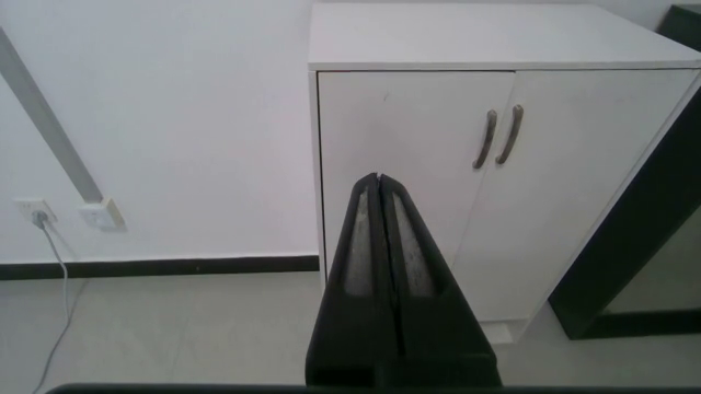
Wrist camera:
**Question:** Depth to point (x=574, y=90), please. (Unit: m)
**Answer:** 0.472m

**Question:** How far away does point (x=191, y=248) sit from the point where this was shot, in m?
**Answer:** 1.059m

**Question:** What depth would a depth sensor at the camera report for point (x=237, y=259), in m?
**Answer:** 1.093m

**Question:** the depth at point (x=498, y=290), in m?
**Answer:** 0.801m

